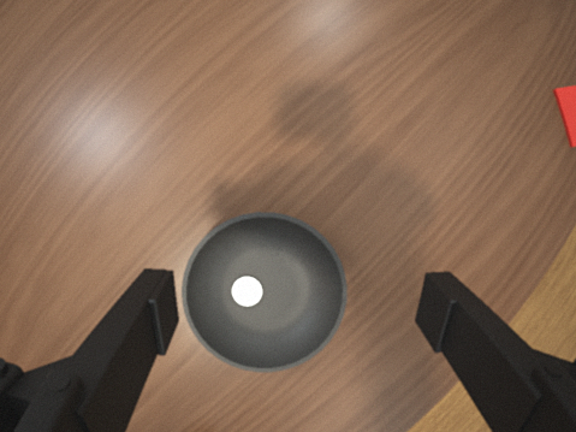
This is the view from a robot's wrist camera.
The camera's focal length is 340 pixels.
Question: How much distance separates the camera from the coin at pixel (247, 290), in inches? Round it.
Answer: The coin at pixel (247, 290) sits about 9 inches away.

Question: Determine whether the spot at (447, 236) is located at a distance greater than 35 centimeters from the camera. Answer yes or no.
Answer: no

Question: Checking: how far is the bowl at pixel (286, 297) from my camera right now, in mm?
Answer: It's roughly 222 millimeters from the lens.

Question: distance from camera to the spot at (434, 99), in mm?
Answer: About 233 millimeters.

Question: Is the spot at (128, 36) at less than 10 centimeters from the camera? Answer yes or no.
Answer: no

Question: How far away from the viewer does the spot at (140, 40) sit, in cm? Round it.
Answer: Somewhere near 22 centimeters.

